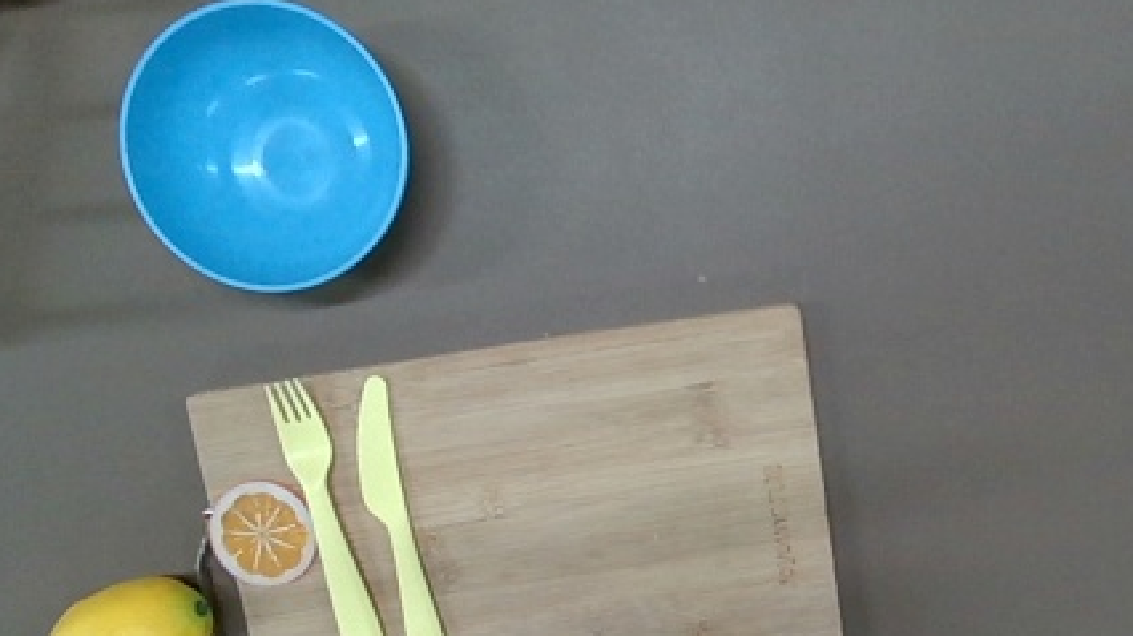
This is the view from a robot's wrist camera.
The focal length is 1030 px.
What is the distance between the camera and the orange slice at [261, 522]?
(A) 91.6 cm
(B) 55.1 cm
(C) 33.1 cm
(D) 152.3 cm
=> (B)
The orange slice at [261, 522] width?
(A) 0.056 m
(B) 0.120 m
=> (A)
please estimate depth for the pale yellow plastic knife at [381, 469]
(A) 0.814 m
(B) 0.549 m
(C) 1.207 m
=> (B)
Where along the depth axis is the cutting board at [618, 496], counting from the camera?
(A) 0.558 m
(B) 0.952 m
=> (A)
